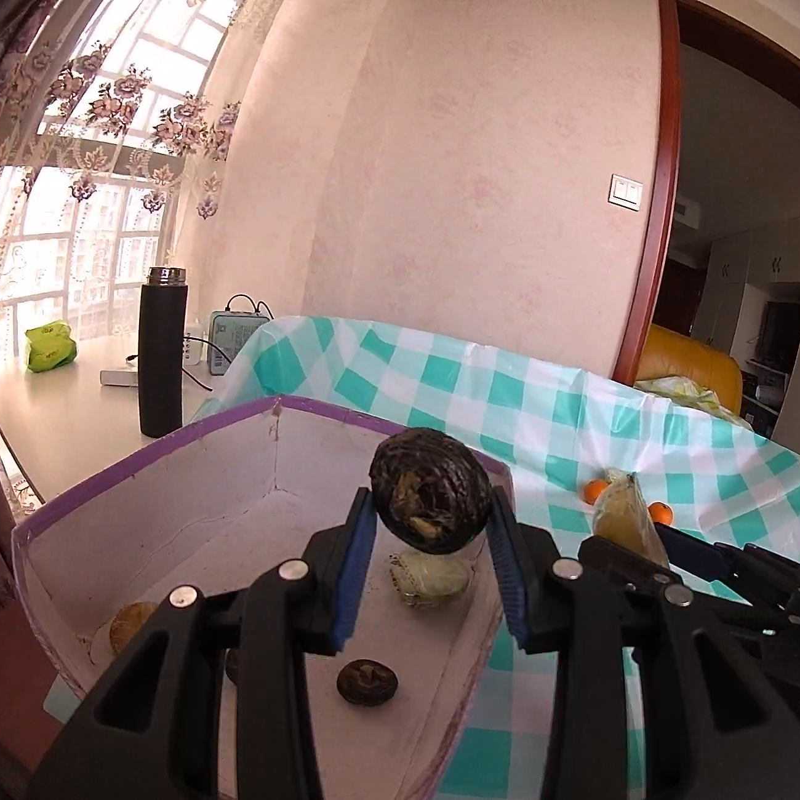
Question: If the robot kept only the left half of the image, would the orange at (661,512) still be visible?
Answer: no

Question: If you packed items into a bag while scanning the picture left to right, would the dark wrinkled fruit at (432,490) go in after the orange at (661,512)?
Answer: no

Question: If this photo were rotated 180 degrees, would the black flask at (165,290) end up to the left or right of the dark wrinkled fruit at (432,490)?
Answer: right

Question: Once the picture is rotated 180 degrees, which would have the smaller top-origin y pixel value, the dark wrinkled fruit at (432,490) or the black flask at (165,290)?
Answer: the dark wrinkled fruit

Question: Moving the black flask at (165,290) and the dark wrinkled fruit at (432,490) only sideways so that one eclipses the other as seen from the camera, which gets eclipsed, the dark wrinkled fruit at (432,490) or the black flask at (165,290)?
Answer: the black flask

